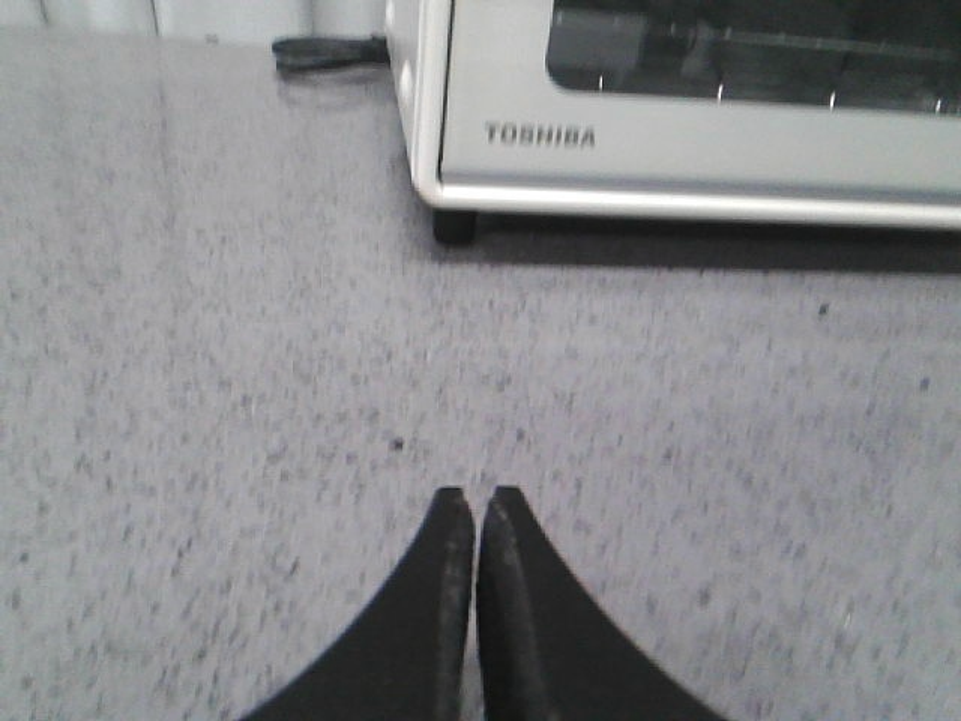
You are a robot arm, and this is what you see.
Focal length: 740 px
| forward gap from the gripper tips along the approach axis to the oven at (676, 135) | 17.9 cm. |
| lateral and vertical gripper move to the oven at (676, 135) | Right: 7.4 cm, up: 4.3 cm. |
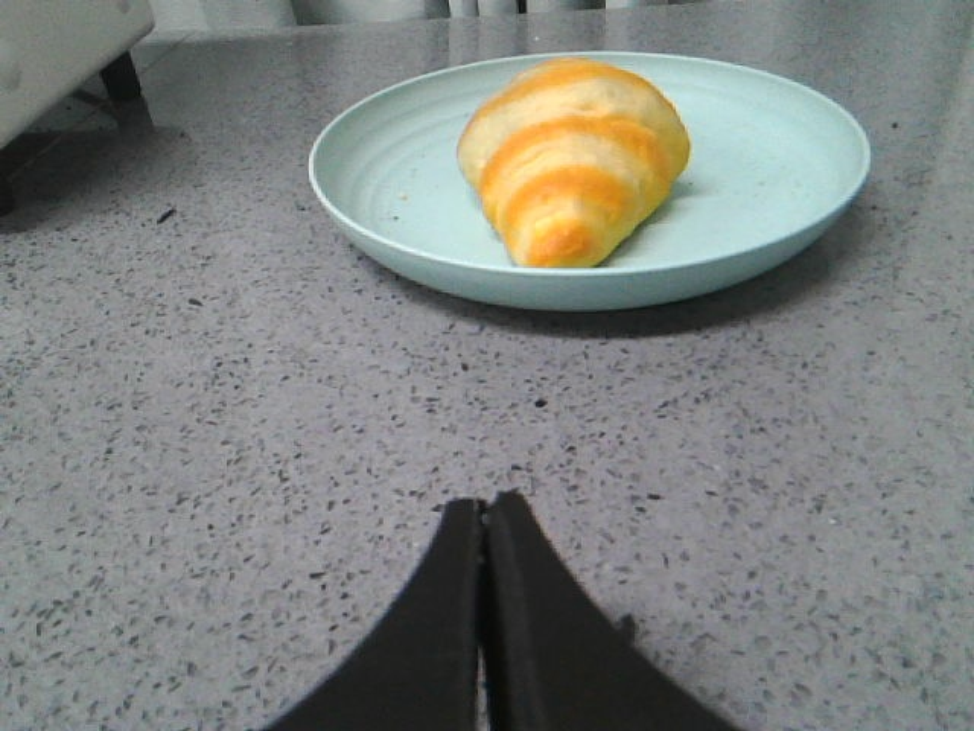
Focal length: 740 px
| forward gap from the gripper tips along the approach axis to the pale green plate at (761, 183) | 19.0 cm. |
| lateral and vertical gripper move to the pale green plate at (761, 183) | Right: 10.5 cm, up: 3.0 cm. |
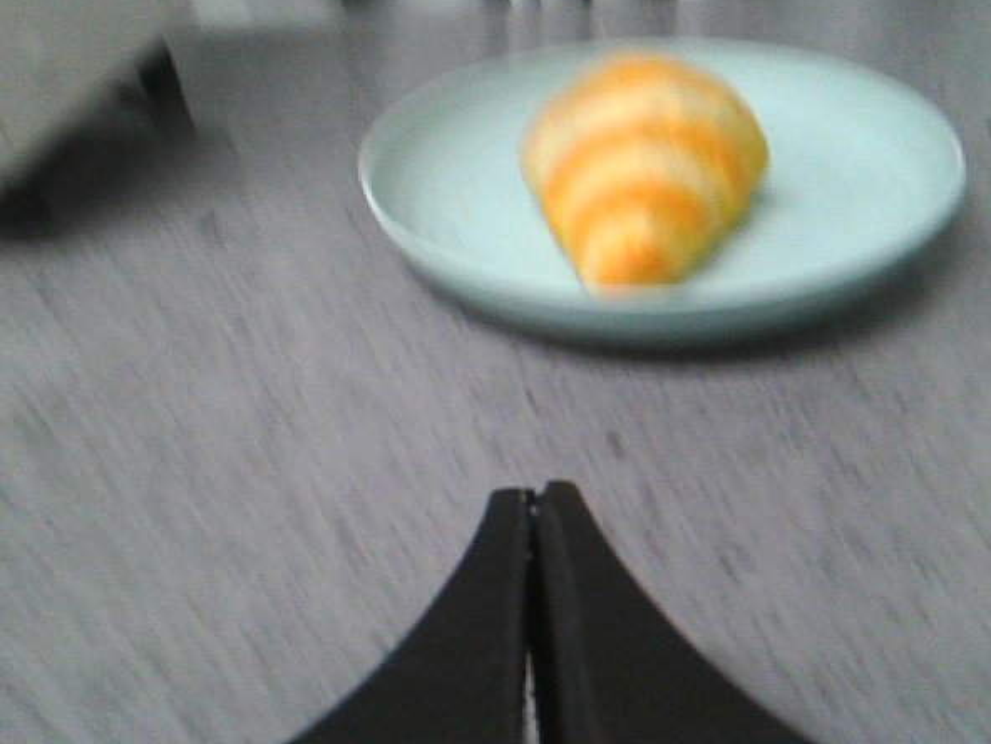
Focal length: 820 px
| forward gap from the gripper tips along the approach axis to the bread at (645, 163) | 15.5 cm. |
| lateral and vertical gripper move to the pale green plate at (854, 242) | Right: 10.4 cm, up: 0.1 cm. |
